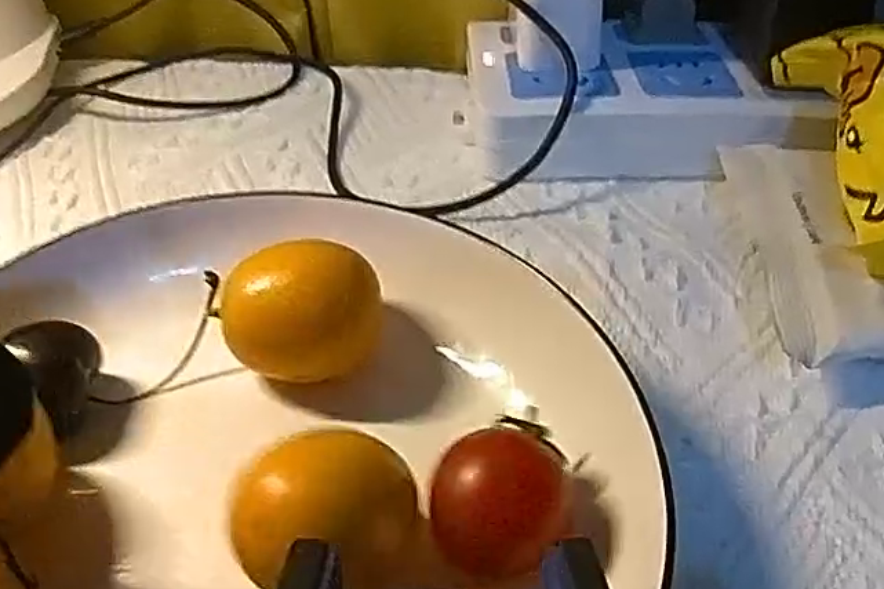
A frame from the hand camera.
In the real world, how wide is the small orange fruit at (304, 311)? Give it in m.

0.04

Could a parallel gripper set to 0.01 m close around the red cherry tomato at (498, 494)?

No.

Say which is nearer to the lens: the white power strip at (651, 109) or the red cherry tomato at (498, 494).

red cherry tomato

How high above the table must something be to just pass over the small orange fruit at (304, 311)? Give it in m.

0.04

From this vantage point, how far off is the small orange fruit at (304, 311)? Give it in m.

0.18

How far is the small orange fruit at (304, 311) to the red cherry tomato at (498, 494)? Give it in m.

0.06

